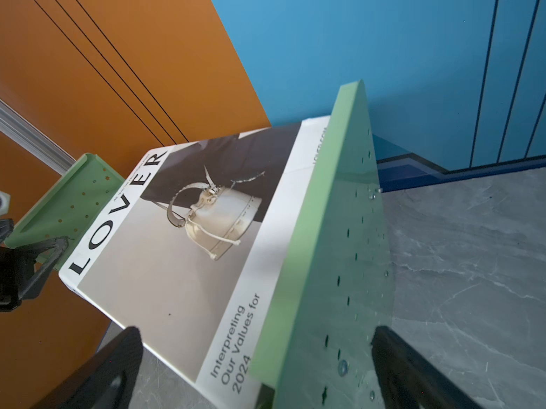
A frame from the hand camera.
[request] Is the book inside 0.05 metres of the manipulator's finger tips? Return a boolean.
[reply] False
